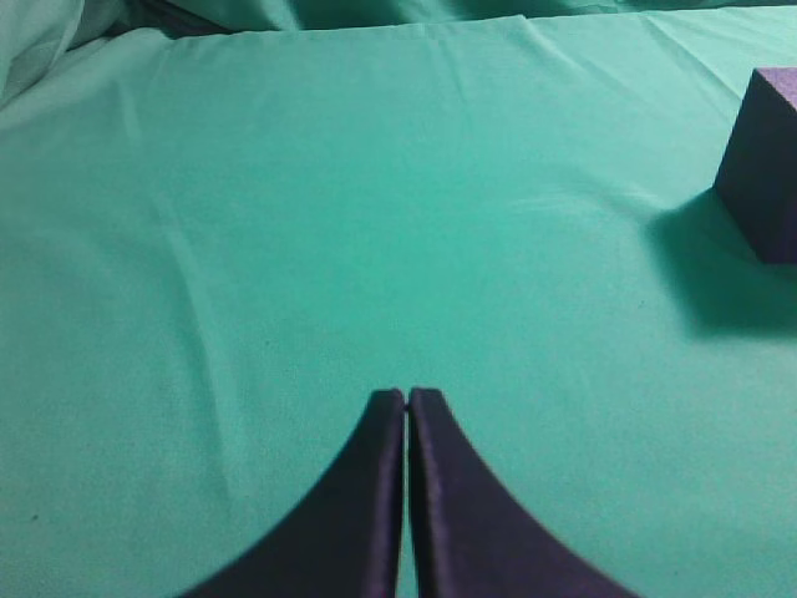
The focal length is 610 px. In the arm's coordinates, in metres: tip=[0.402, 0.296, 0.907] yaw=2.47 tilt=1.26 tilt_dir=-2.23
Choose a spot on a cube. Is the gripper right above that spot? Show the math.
Cube: pixel (762, 162)
Going straight down, the gripper lands: below the picture
Gap right in the picture: about 0.189 m
Gap up in the picture: about 0.224 m
Picture right, in the arm's axes = (cos(yaw), sin(yaw)) = (cos(2.47), sin(2.47)) = (-0.783, 0.622)
Picture up, in the arm's axes = (-sin(yaw), cos(yaw)) = (-0.622, -0.783)
Move = gap right * picture right + gap up * picture up = 0.189 * (-0.783, 0.622) + 0.224 * (-0.622, -0.783) = (-0.287, -0.058) m
New position = tip + move = (0.402, 0.296) + (-0.287, -0.058) = (0.115, 0.238) m
Length of the move = sqrt((-0.287)^2 + (-0.058)^2) = 0.293 m
Lined up (within 0.02 m)? 0.293 >= 0.02, so no
